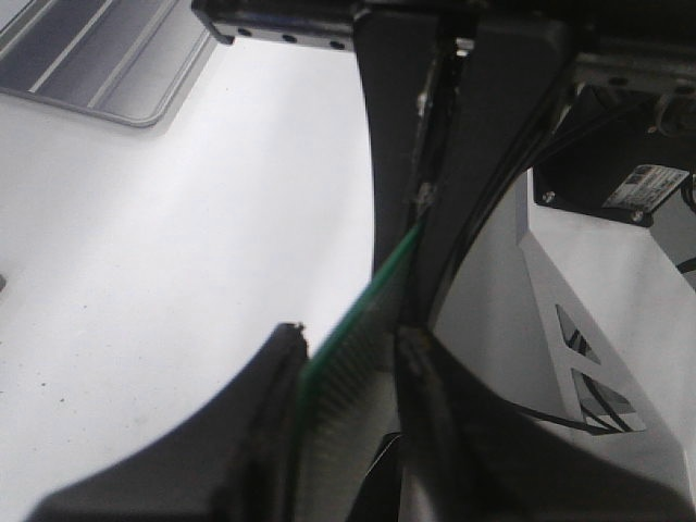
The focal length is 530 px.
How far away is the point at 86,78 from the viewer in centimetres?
41.7

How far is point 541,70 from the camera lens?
0.368 feet

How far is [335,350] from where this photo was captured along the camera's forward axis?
102 millimetres

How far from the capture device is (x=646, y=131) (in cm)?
35.0

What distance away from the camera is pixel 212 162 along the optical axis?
15.53 inches

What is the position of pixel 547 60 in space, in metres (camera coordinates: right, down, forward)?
(0.041, -0.037, 0.111)

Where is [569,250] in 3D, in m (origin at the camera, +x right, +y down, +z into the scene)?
(0.169, 0.011, 0.411)

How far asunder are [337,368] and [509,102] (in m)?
0.07

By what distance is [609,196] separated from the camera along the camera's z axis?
1.327 ft

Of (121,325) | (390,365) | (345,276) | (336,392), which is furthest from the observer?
(345,276)

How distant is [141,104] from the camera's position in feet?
1.35

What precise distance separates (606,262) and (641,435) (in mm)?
139

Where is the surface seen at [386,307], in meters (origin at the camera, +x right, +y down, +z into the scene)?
(0.009, 0.016, 0.121)

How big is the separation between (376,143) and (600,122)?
0.956ft

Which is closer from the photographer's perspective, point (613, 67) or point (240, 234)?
point (613, 67)

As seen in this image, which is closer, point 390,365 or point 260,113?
point 390,365

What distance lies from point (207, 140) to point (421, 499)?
1.177ft

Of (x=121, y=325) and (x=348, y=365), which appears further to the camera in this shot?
(x=121, y=325)

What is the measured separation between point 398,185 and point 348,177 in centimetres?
28.2

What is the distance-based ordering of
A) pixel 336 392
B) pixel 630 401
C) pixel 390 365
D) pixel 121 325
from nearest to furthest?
pixel 336 392
pixel 390 365
pixel 121 325
pixel 630 401

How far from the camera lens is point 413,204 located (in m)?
0.13

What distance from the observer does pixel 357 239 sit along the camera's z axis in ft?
1.23

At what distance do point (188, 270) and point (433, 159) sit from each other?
0.25m
